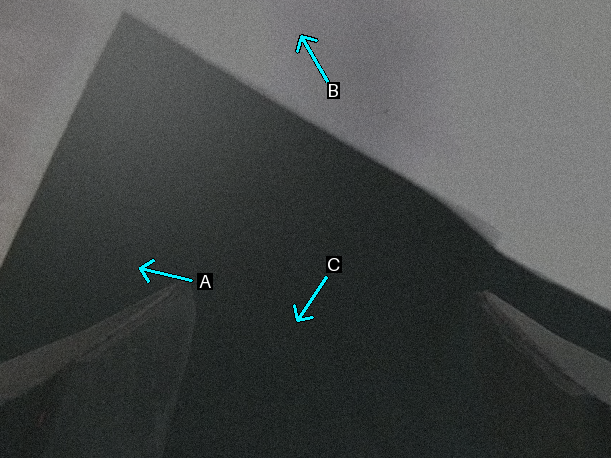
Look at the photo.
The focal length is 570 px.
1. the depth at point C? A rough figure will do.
32 centimeters
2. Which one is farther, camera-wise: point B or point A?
Point A
